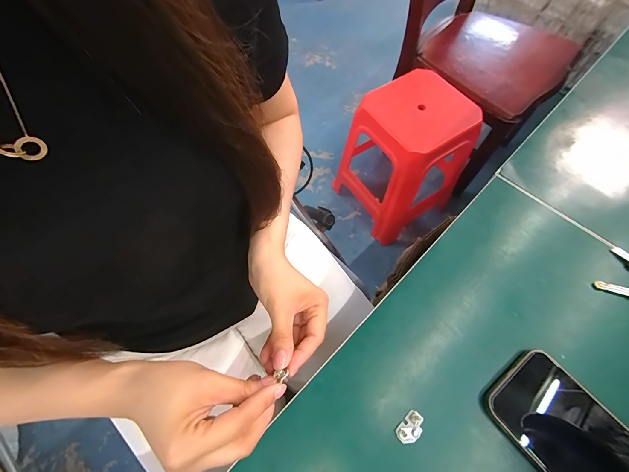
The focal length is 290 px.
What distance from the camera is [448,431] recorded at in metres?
0.247

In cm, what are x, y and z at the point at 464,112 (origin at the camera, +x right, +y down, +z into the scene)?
(41.5, -34.4, 79.8)

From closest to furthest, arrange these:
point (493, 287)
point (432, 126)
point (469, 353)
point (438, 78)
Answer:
1. point (469, 353)
2. point (493, 287)
3. point (432, 126)
4. point (438, 78)

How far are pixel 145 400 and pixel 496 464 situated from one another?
284mm

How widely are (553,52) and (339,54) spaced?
1.271m

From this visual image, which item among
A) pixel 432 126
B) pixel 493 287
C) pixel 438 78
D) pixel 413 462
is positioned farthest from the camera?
pixel 438 78

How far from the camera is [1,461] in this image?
0.502m

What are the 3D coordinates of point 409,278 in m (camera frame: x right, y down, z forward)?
(0.102, 0.045, 0.310)

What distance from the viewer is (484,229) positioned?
0.329m

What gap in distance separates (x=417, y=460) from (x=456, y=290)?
157mm

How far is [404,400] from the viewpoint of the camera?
0.848ft

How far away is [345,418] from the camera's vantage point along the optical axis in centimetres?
25.0

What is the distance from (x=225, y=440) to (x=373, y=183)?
1189 mm

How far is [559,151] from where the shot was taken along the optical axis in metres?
0.374

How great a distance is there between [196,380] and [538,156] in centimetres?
46.6

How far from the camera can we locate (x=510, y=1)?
129.7 cm

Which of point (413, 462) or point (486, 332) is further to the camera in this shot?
point (486, 332)

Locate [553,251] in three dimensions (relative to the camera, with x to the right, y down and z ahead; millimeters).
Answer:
(263, 17, 316)

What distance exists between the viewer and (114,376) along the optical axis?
229 mm

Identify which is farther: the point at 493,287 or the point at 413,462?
the point at 493,287

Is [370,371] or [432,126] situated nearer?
[370,371]

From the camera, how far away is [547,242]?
1.058ft

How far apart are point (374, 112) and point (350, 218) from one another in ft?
1.531
